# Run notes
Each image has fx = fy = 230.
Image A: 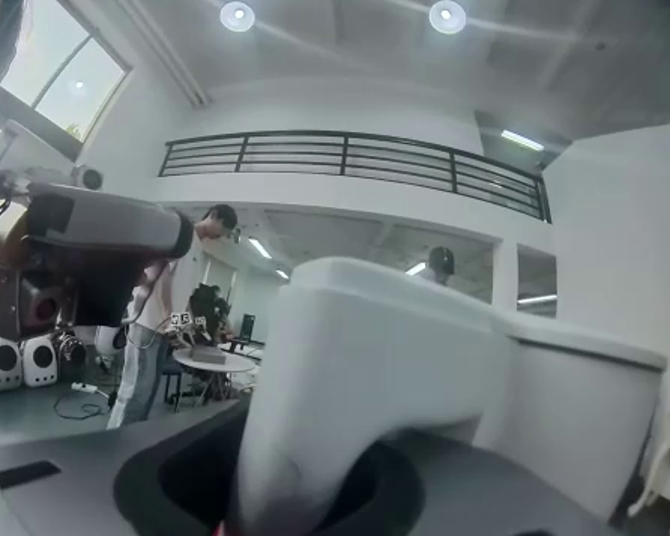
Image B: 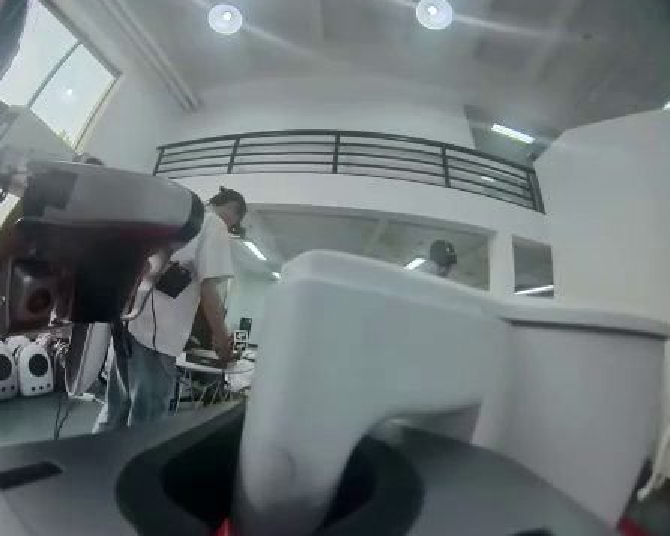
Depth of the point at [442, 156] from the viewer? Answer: Roughly 2.68 m.
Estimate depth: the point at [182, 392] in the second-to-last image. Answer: Roughly 2.01 m.
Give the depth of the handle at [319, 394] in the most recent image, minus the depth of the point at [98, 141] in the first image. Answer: -1.62 m.
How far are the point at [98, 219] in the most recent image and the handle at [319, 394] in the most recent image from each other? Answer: Roughly 0.11 m.
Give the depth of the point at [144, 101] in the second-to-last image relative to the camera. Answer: Roughly 2.15 m.
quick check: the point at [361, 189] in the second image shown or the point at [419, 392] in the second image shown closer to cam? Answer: The point at [419, 392] in the second image shown.
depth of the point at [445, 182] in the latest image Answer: Roughly 2.63 m.
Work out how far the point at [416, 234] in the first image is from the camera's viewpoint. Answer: Roughly 3.00 m.
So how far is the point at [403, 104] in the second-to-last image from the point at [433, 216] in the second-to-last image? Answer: Roughly 1.71 m.
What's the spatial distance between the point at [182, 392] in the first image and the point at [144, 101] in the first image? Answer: Roughly 4.02 m.
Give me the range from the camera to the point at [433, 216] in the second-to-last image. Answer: Roughly 2.44 m.
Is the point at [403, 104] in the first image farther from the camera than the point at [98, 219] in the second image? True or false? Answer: True.
